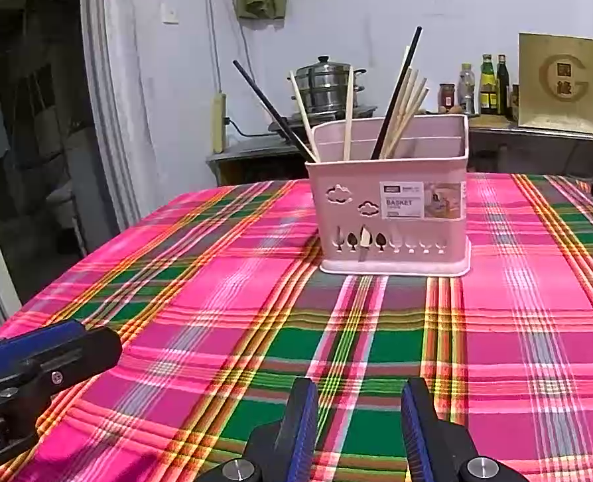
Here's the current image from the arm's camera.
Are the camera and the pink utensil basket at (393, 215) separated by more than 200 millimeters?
Yes

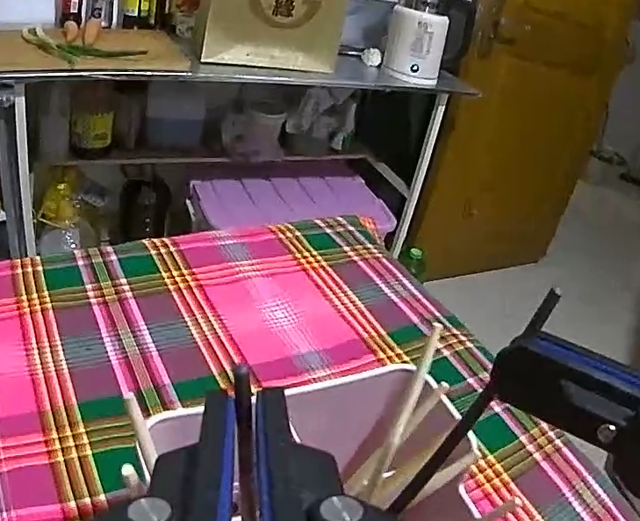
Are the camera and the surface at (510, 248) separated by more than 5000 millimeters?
No

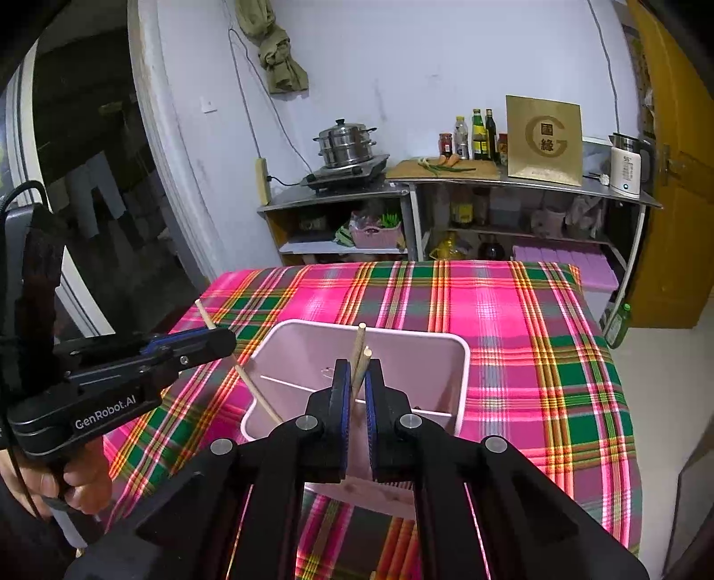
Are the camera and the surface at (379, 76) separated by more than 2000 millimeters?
No

